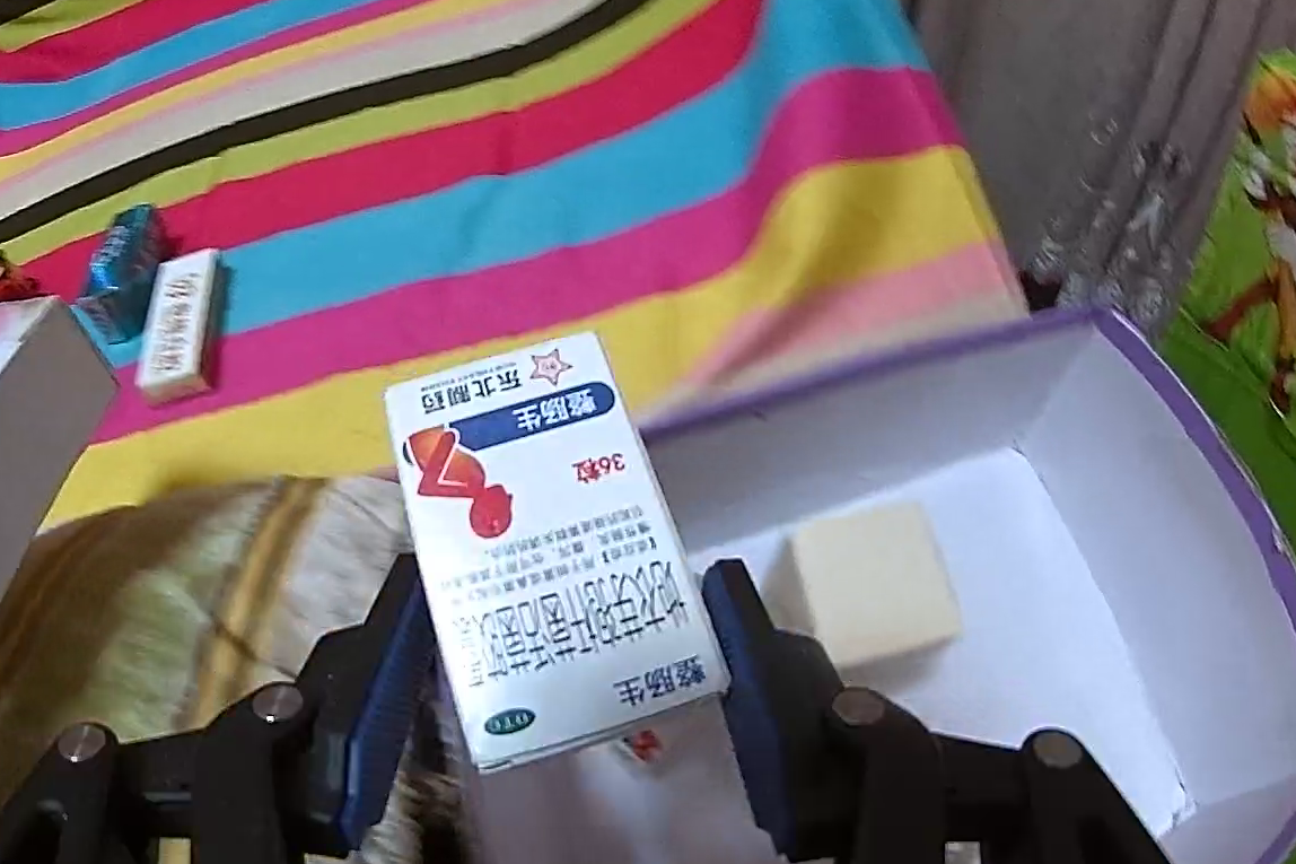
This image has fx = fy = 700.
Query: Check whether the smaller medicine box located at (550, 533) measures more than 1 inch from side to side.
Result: yes
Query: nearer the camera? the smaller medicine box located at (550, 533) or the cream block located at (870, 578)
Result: the smaller medicine box
